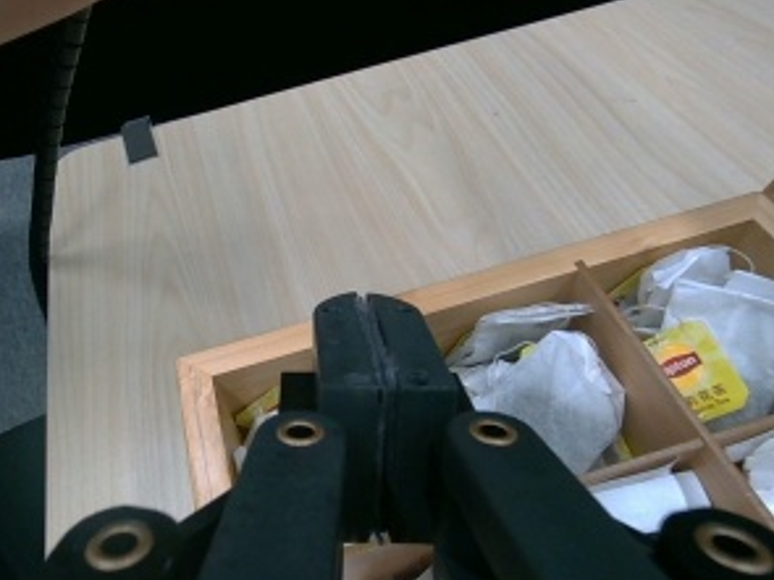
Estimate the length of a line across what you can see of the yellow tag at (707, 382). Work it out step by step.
Actual size ≈ 3.1 cm
Opposite edges: (673, 330), (728, 413)
Apparent size = √((728 − 673)² + (413 − 330)²) = 100 px
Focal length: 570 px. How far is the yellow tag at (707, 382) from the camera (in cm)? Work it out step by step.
Depth = focal length × actual size ÷ apparent size = 570 × 3.1 ÷ 100 = 17.7 cm
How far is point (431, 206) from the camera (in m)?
0.33
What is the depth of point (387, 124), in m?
0.38
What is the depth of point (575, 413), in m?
0.18
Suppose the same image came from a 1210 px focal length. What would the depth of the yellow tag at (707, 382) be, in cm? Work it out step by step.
Depth = focal length × actual size ÷ apparent size = 1210 × 3.1 ÷ 100 = 37.5 cm
